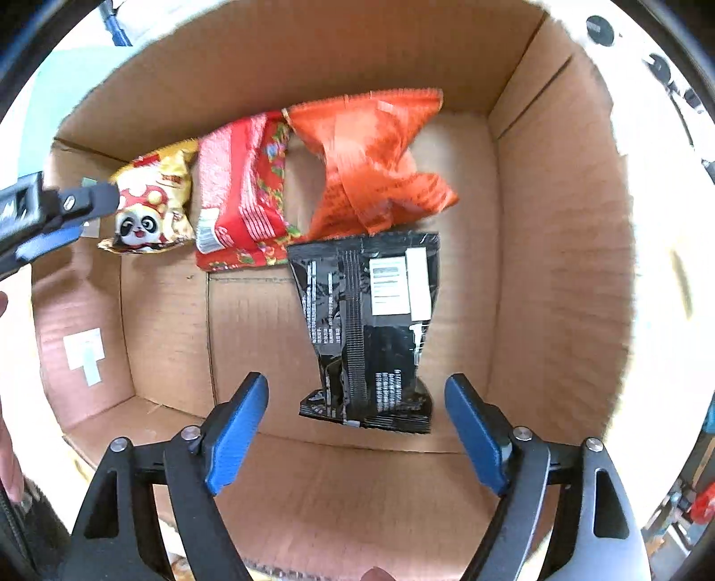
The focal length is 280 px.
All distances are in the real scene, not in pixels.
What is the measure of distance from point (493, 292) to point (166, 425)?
267 mm

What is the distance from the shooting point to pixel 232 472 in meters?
0.067

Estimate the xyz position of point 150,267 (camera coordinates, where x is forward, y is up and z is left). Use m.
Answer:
(0.184, 0.031, 0.173)

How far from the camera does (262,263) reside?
0.163 meters

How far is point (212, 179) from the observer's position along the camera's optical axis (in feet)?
0.451

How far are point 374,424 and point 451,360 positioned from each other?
6.1 centimetres

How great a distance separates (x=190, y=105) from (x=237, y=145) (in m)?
0.050

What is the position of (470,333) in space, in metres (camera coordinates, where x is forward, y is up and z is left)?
(0.155, -0.018, -0.069)

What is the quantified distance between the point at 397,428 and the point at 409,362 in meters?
0.046

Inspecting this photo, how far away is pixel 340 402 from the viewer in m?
0.158

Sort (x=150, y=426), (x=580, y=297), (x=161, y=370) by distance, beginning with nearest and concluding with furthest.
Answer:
(x=580, y=297) < (x=150, y=426) < (x=161, y=370)

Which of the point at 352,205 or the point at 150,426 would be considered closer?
the point at 352,205

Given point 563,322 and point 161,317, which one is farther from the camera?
point 161,317

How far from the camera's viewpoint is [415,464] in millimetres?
159

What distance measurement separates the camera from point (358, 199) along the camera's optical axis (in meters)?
0.120

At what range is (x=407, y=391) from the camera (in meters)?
0.148

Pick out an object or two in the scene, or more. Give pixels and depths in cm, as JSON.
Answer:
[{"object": "orange bag", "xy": [371, 161], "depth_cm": 11.1}, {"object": "yellow snack bag", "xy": [151, 201], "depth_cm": 13.2}, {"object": "black bag", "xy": [371, 322], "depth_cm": 14.4}, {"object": "red bag", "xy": [241, 192], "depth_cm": 13.3}, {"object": "cardboard box", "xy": [558, 250], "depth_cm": 8.9}]

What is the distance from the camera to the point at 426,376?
0.532 feet
